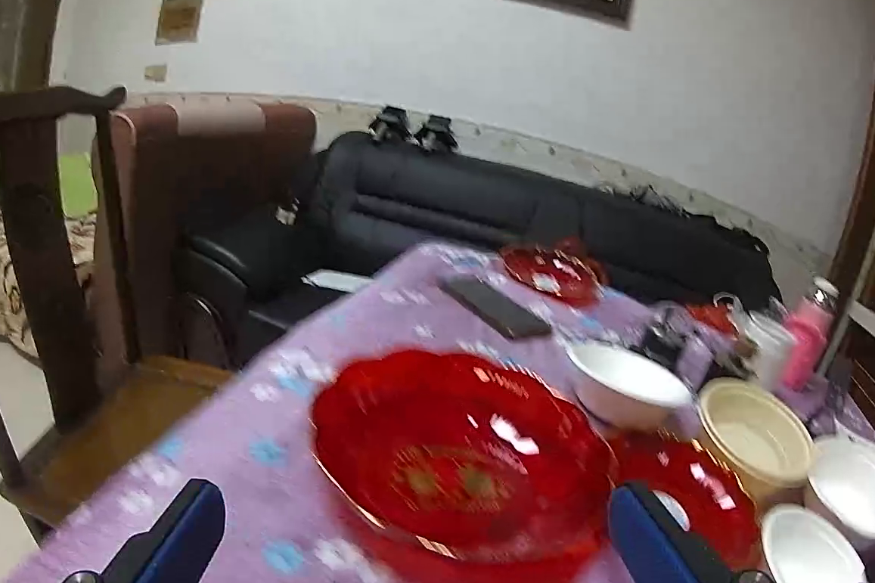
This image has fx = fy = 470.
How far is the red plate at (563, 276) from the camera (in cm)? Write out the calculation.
Actual size ≈ 17.5 cm
Edge pixels: (502, 250), (600, 291)
Apparent size = √((600 − 502)² + (291 − 250)²) = 106 px
Distance = focal length × actual size / apparent size = 470 × 17.5 / 106 = 77.6 cm
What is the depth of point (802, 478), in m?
0.300
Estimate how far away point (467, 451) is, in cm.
33.8
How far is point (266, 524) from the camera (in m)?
0.244
